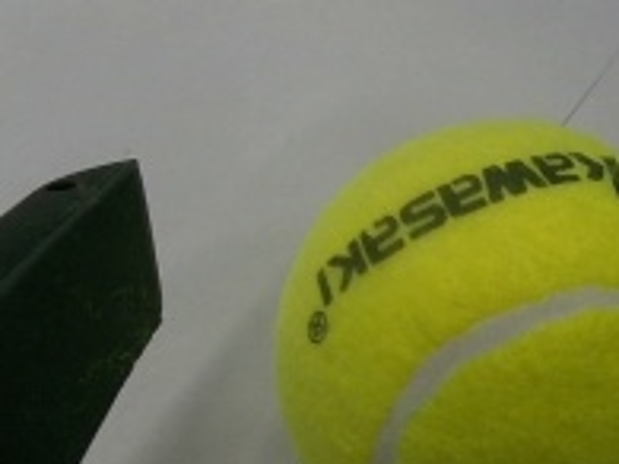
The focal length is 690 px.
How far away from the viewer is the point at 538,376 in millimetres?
70

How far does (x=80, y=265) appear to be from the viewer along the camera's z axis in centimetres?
8.2

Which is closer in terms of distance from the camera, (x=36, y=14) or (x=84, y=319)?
(x=84, y=319)

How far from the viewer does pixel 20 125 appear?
0.502ft

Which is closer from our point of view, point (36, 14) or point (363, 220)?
point (363, 220)

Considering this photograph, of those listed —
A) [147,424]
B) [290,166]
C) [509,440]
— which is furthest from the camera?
[290,166]

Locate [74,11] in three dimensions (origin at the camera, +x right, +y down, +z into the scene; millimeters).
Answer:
(-51, -49, 166)

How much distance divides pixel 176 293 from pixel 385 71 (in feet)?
0.23

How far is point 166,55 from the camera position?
162mm

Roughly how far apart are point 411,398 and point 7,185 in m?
0.10

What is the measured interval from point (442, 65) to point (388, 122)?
0.86 inches

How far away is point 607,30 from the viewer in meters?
0.17

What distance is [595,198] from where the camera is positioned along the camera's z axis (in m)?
0.08

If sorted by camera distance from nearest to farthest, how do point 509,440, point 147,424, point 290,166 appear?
point 509,440 < point 147,424 < point 290,166

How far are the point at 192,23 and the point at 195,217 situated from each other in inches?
1.94

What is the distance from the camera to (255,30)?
0.17m

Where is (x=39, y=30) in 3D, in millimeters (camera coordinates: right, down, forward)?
(-58, -44, 163)

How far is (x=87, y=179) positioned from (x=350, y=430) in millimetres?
46

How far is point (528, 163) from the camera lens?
80 mm

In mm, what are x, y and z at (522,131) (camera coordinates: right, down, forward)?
(27, -13, 86)

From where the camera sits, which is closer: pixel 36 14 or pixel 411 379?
pixel 411 379

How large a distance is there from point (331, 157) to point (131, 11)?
0.190ft

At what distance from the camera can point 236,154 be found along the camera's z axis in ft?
0.50
